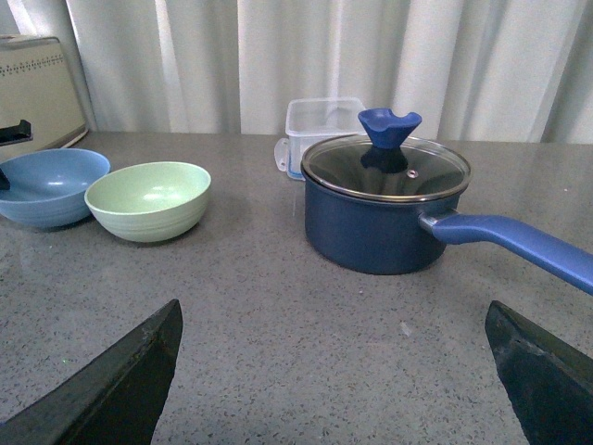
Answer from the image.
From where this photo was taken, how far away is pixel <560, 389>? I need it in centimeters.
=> 7.5
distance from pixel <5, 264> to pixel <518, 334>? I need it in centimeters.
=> 46.7
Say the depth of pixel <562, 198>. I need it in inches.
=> 20.6
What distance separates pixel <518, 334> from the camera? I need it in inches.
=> 3.4
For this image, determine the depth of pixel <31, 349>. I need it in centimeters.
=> 29.0
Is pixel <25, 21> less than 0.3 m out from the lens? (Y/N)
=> N
